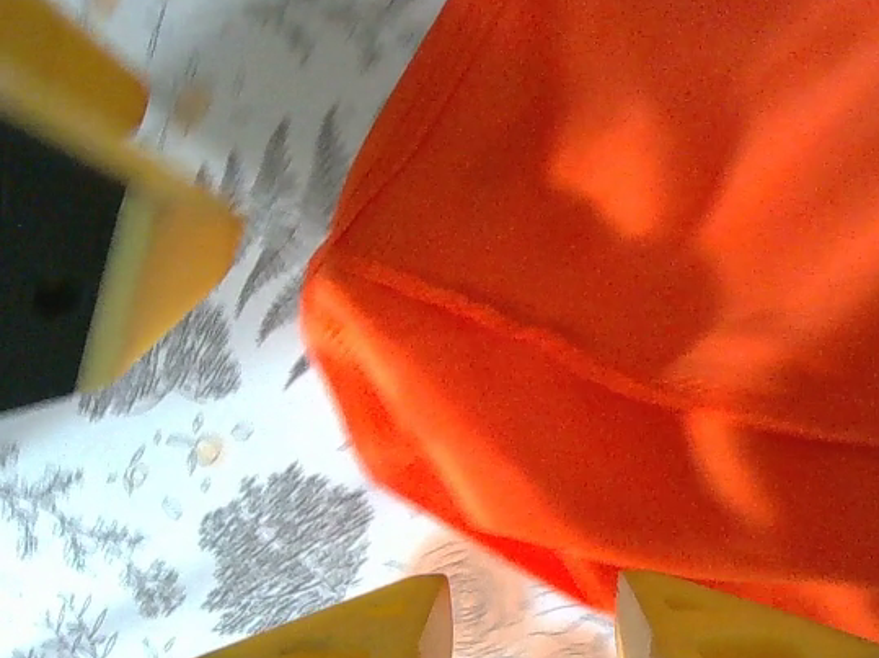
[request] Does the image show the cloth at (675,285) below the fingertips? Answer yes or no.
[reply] No.
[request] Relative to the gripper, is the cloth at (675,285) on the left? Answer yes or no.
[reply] No.
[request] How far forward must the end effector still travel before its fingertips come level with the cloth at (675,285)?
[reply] The gripper's remaining advance to be level with the cloth at (675,285) is 9.9 cm.
